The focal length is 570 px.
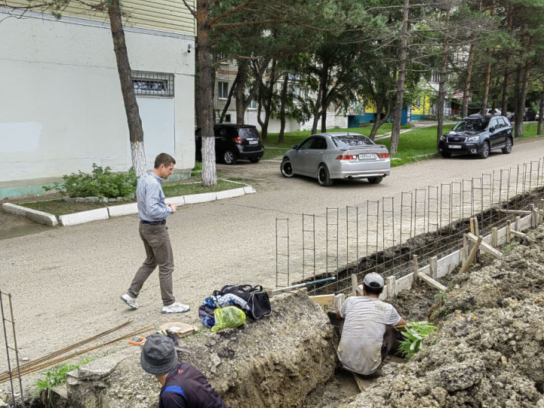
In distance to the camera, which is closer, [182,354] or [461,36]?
[182,354]

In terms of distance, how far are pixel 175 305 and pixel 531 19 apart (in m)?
25.5

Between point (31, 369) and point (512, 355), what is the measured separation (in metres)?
3.98

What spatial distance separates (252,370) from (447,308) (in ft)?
7.79

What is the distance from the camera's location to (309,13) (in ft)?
43.7

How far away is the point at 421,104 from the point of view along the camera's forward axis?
5663 centimetres

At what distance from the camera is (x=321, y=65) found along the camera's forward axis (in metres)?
31.1

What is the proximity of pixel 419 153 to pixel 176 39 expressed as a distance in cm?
1183

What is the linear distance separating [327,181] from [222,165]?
6.54 metres

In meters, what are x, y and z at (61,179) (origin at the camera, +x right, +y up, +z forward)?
(-5.25, 0.62, 14.13)

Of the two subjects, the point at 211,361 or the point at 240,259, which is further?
the point at 240,259

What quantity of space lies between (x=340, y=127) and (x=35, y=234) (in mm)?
41018

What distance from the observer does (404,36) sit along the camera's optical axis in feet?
68.2

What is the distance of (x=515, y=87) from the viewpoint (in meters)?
33.7

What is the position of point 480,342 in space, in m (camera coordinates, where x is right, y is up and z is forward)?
(1.56, -1.03, 4.21)

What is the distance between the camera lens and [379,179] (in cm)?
1603

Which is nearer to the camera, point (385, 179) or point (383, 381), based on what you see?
point (383, 381)

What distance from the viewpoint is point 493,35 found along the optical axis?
71.1ft

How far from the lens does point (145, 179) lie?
6.09 meters

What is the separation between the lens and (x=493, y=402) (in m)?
3.47

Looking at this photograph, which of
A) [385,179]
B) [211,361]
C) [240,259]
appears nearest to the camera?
[211,361]

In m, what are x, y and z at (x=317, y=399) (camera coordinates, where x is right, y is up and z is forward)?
(0.46, -2.01, 5.76)

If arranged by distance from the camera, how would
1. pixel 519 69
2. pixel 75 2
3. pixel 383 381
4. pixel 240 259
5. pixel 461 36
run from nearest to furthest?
1. pixel 383 381
2. pixel 240 259
3. pixel 75 2
4. pixel 461 36
5. pixel 519 69
